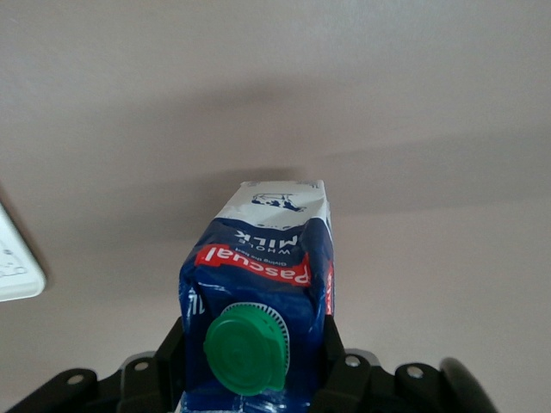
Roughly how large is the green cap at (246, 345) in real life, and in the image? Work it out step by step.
True size ≈ 3.4 cm
Endpoints: (246, 305), (246, 395)
Size in pixels = 395 - 305 = 90 px
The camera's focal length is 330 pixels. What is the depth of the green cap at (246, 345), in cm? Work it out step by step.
Distance from the camera = focal length * true size / size in pixels = 330 * 3.4 / 90 = 12.5 cm
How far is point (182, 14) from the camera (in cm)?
33.5
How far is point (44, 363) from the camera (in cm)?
58.3
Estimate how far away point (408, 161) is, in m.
0.378
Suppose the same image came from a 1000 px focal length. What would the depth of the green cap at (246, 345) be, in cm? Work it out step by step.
Distance from the camera = focal length * true size / size in pixels = 1000 * 3.4 / 90 = 37.8 cm
